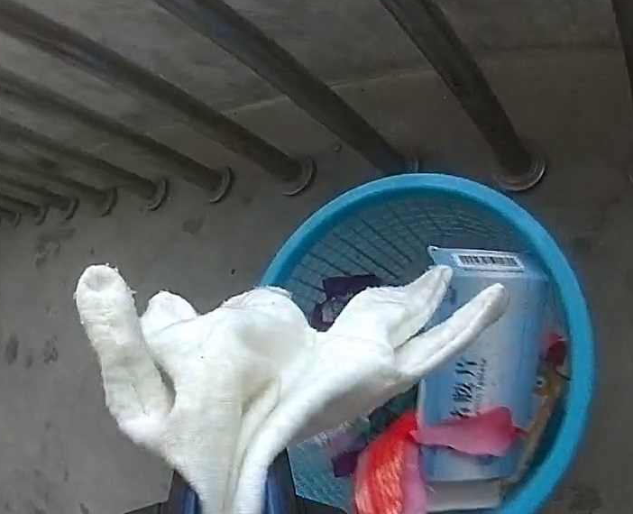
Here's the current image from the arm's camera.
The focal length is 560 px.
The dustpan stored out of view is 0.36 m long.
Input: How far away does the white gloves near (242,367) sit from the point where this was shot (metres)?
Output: 0.112 meters.
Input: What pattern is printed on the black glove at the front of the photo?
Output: The glove at the front is not black but plain white, with no printed pattern.
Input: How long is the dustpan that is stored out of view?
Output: 0.36 m
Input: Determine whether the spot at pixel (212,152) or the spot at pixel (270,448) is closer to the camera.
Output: The spot at pixel (270,448).
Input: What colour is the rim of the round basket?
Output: The rim of the basket is blue.
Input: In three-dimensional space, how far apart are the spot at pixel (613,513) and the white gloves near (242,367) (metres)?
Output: 0.439 meters.
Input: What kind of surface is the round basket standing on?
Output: The basket is standing on a bare grey floor that looks like concrete.
